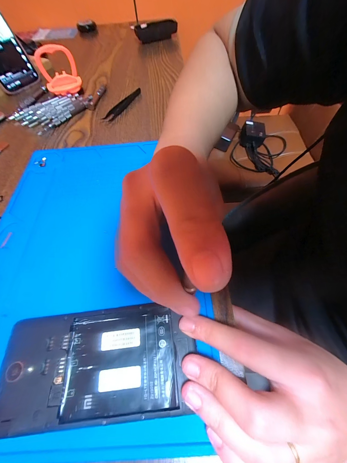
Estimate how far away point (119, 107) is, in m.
0.338
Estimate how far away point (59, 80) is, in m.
0.326
